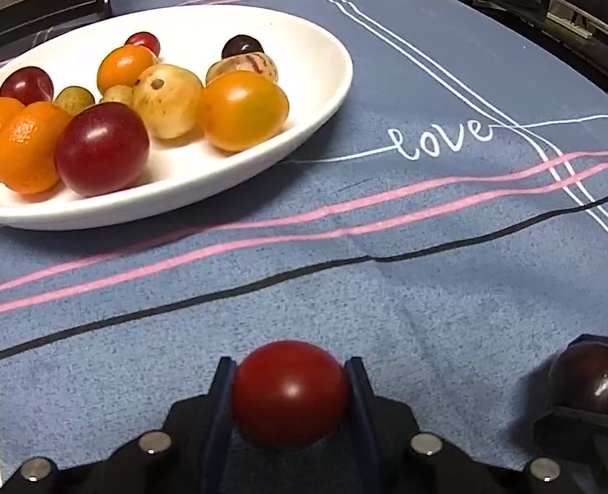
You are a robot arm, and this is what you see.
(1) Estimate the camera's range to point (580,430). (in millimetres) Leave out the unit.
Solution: 84
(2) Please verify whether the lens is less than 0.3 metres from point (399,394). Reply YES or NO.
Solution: YES.
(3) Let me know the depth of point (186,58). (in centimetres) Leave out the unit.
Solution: 26.2
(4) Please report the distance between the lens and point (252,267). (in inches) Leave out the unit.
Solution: 5.9
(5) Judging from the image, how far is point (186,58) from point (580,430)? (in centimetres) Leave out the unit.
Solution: 30.6
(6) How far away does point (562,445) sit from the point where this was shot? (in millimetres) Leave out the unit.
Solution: 89
